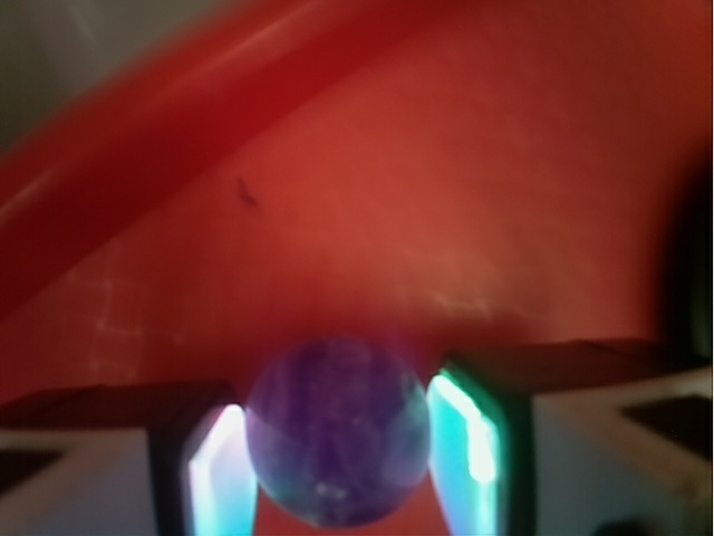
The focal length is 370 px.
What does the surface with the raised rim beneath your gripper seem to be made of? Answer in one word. Plastic
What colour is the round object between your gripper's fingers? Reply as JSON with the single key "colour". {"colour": "purple"}
Point (356,77): less than 0.2 meters from camera? Yes
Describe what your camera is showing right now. A small round object sits between the two gripper fingers, over a smooth surface with a raised rim, in a dim and slightly blurry view.
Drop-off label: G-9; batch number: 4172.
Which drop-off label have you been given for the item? The drop-off label is G-9.
How far does the camera sit from the red tray @ (445,200) in m? 0.070
